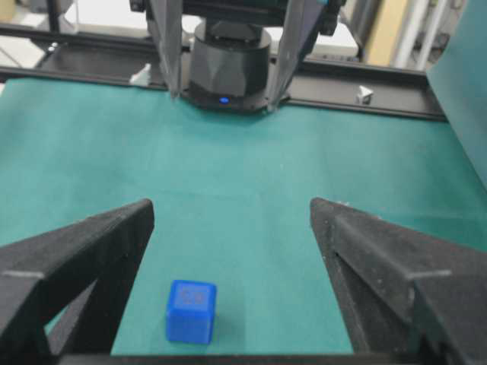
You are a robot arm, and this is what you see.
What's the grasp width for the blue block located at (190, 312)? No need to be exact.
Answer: 38 millimetres
